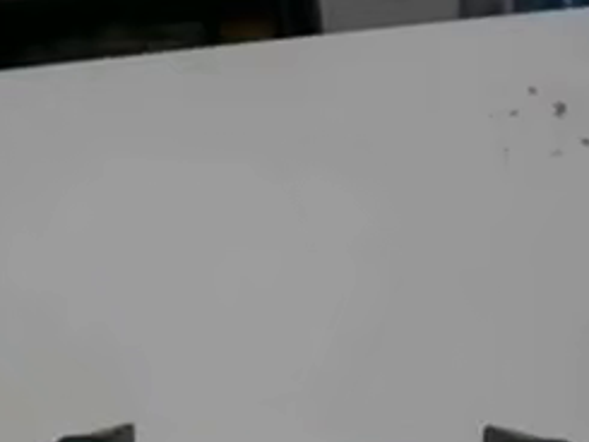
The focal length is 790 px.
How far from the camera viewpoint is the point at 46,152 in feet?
1.918

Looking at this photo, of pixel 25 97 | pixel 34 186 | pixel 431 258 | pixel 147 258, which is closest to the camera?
pixel 431 258

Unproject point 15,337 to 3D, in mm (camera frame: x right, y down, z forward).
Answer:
(-154, 64, 427)

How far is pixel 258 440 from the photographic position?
34.9 cm

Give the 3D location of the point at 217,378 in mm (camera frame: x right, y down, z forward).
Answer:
(-38, 77, 382)

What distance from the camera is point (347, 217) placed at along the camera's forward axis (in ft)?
1.529

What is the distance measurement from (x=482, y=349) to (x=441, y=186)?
13.2cm

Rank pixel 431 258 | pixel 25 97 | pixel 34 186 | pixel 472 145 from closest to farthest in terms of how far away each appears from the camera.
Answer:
pixel 431 258 < pixel 472 145 < pixel 34 186 < pixel 25 97

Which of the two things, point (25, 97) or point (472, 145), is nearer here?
point (472, 145)

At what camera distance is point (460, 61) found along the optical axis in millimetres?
593

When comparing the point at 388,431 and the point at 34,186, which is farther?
the point at 34,186

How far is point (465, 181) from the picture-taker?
47.6 cm

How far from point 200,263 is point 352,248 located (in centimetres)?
8.8

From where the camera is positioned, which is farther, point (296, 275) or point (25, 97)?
point (25, 97)

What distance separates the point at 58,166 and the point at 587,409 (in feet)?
1.280

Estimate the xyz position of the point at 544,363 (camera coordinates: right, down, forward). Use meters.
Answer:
(0.114, 0.065, 0.360)

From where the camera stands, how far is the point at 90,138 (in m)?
0.591

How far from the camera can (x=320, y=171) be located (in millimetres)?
509

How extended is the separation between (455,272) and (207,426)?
15.3cm

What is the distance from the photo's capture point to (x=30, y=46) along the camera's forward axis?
2.049 meters

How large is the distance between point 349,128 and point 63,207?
20.0cm

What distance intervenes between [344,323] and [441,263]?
65mm

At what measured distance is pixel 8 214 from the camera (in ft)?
1.721
